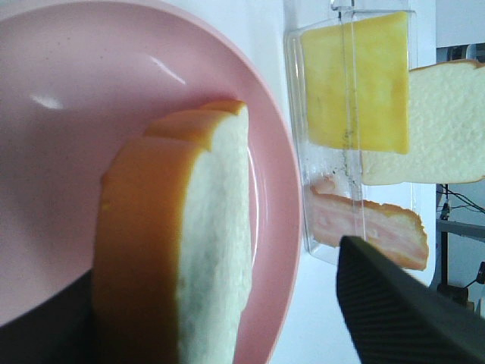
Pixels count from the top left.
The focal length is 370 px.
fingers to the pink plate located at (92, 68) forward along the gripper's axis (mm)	51
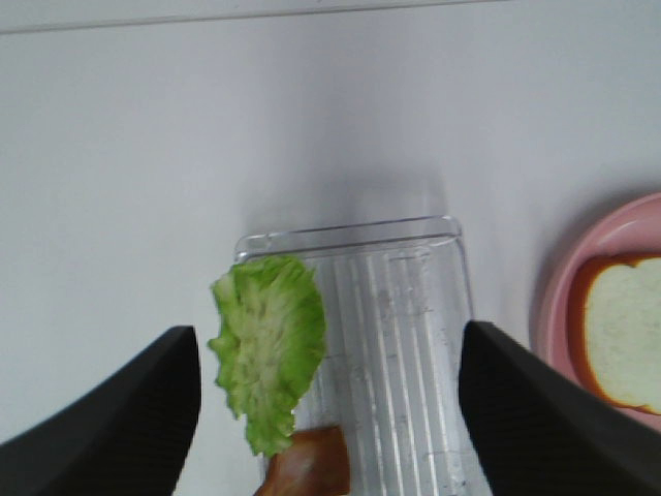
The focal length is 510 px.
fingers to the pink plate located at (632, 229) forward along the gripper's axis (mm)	216
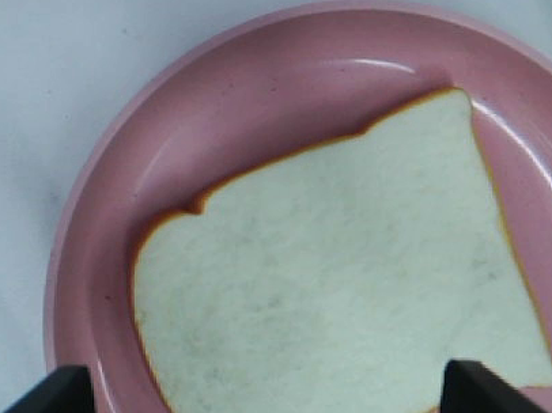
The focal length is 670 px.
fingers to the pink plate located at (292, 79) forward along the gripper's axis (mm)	139
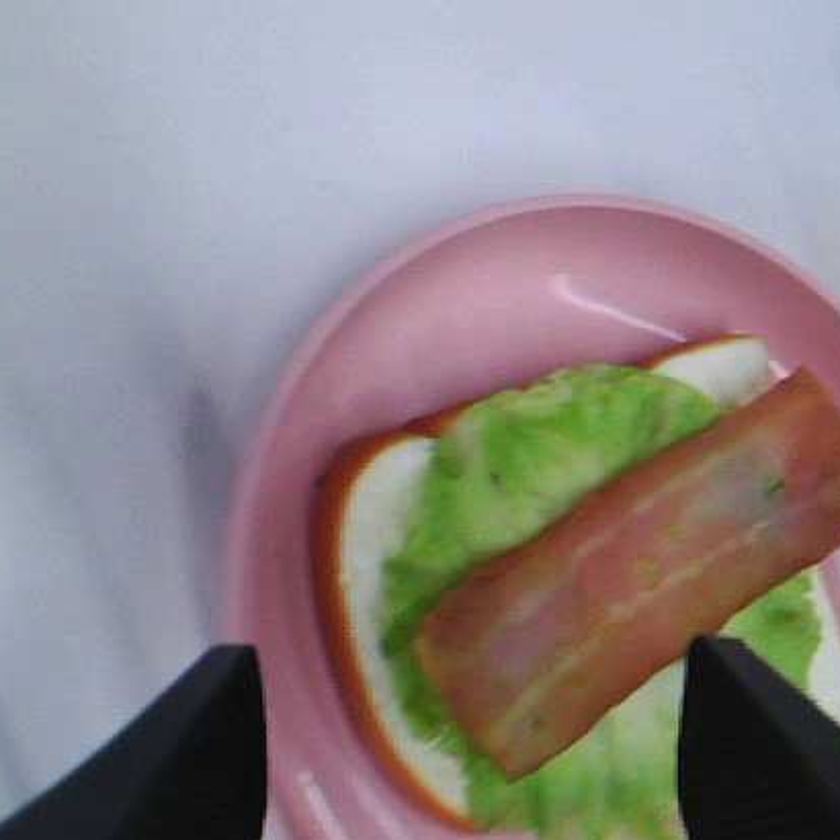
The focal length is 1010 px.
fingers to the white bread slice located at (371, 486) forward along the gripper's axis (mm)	105
